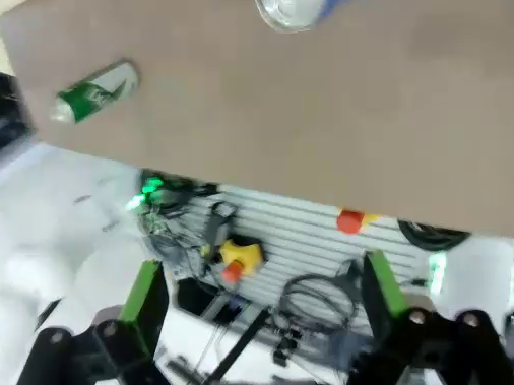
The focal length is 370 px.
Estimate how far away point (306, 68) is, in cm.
37.7
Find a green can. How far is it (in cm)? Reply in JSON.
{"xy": [95, 89], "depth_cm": 46.3}
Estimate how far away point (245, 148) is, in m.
0.484
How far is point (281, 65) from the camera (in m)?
0.389
